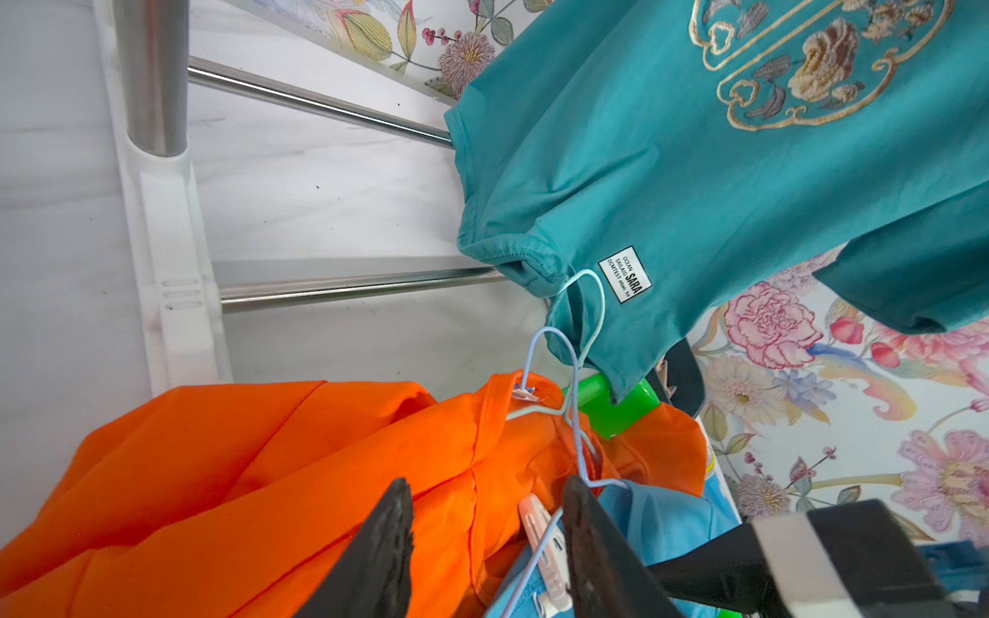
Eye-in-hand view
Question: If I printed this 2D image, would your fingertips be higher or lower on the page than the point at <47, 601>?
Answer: higher

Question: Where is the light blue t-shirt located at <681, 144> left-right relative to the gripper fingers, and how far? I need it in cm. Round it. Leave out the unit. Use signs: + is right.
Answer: +18

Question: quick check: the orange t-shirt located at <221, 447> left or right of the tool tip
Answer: left

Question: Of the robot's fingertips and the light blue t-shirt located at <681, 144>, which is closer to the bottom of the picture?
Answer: the robot's fingertips

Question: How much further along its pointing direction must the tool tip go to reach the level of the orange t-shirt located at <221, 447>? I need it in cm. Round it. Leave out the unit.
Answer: 3

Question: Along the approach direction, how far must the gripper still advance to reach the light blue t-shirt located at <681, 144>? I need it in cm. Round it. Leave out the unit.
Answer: 28

